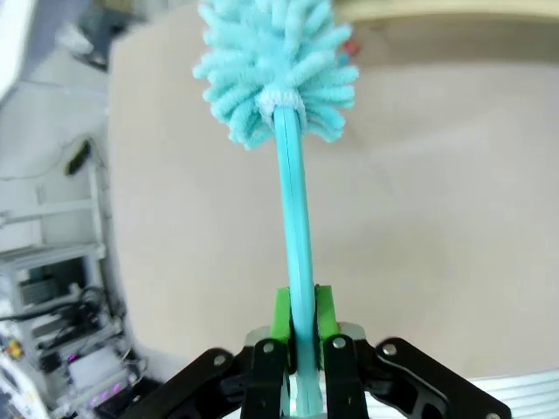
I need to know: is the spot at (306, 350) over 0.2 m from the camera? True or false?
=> False
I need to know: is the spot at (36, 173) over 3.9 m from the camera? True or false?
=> False
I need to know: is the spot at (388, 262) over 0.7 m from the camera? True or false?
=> False
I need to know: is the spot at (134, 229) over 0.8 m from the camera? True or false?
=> False
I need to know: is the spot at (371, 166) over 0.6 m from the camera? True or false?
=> False
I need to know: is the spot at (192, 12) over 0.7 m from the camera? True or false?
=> False
